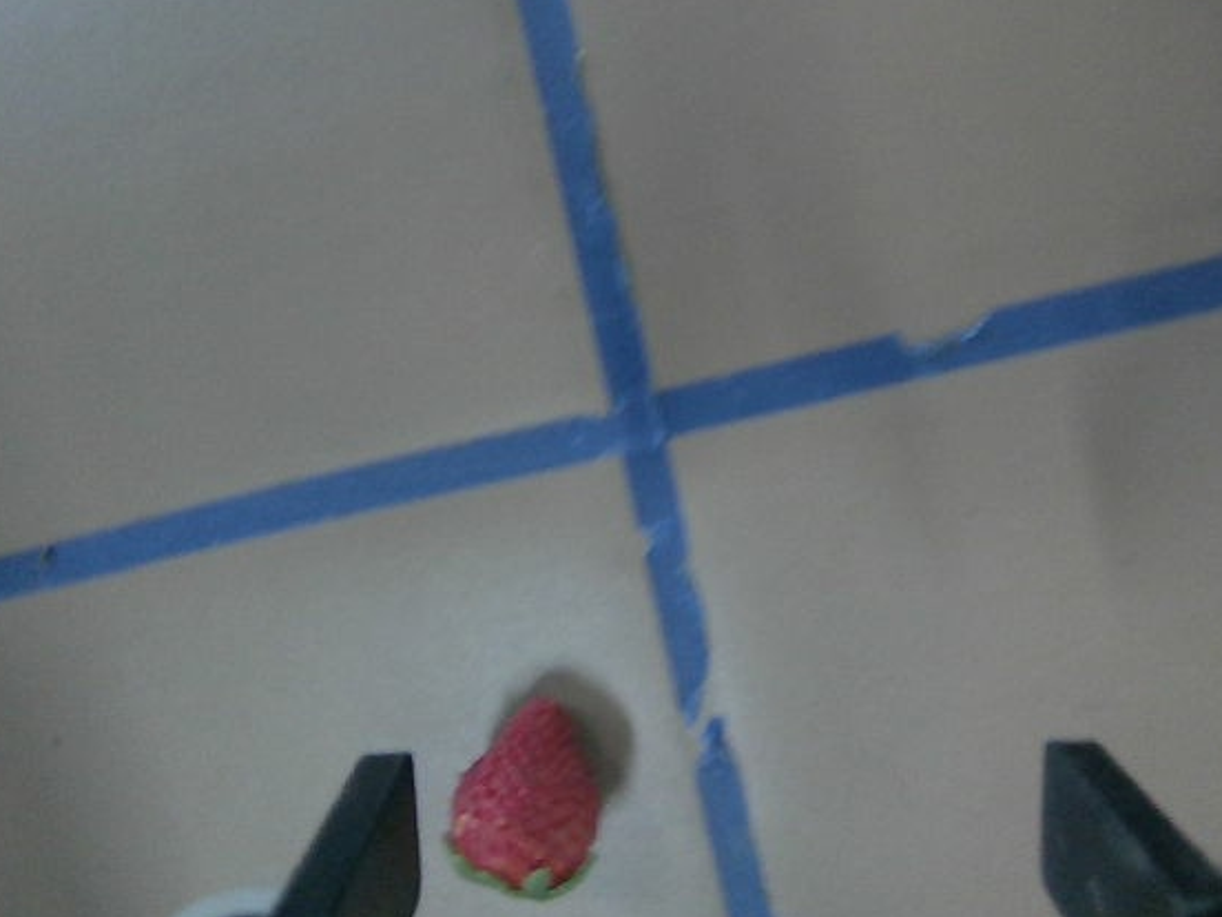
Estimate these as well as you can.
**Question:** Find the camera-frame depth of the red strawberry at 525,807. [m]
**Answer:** 0.200 m.

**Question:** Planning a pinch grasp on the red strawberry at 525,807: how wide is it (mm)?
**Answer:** 28 mm.

